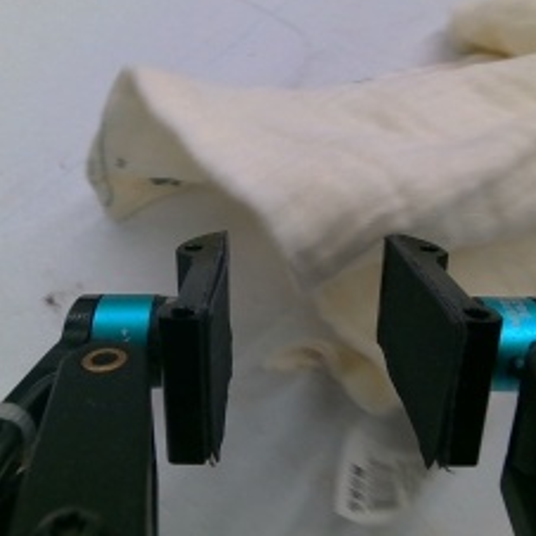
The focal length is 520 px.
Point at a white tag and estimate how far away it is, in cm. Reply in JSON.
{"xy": [380, 473], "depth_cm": 14.3}
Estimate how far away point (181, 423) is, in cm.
7.7
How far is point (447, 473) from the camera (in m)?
0.14
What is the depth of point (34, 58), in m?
0.23
